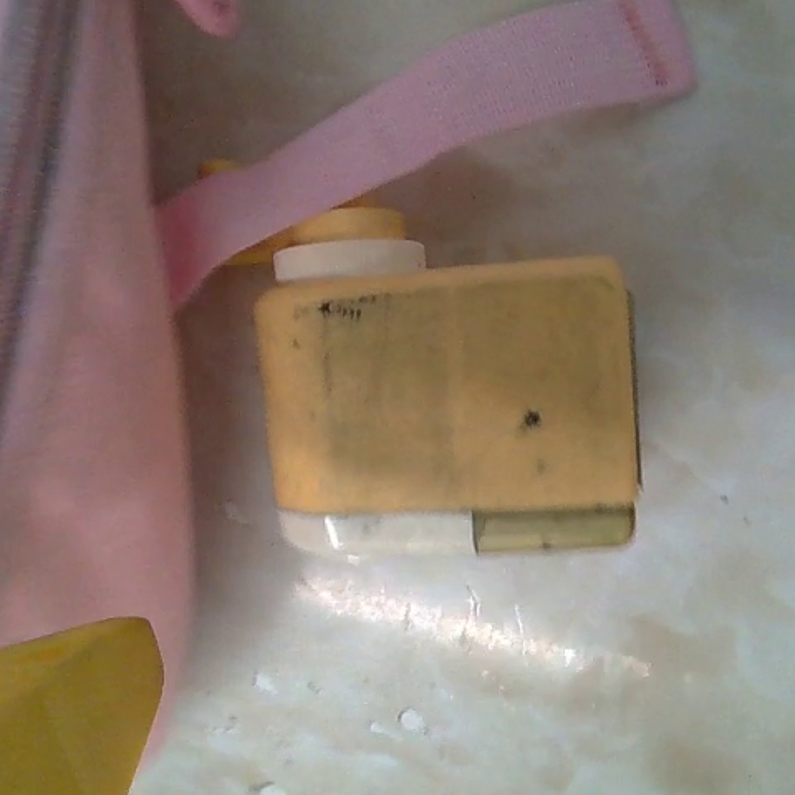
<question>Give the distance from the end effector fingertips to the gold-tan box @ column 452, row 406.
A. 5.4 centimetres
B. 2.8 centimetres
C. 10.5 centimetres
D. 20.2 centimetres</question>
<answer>A.</answer>
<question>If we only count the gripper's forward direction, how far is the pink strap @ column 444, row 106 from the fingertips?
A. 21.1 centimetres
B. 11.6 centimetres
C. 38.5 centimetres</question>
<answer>B.</answer>
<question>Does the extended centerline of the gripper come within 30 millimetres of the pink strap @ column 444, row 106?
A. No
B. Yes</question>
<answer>A.</answer>
